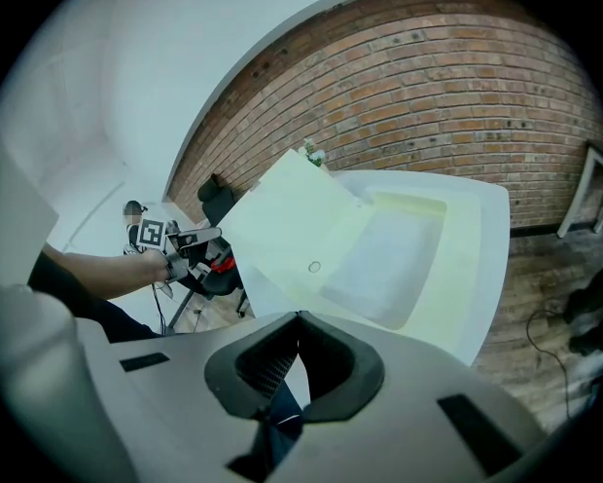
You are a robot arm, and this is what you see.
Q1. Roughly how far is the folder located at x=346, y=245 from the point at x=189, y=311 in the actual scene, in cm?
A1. 286.4 cm.

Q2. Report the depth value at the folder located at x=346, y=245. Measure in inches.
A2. 12.7 in.

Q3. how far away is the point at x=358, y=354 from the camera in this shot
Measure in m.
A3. 0.053 m.

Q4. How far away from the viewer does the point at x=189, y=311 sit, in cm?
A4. 199.8 cm.

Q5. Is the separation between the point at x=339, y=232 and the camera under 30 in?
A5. Yes.

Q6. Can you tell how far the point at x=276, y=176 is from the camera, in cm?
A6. 38.7 cm.

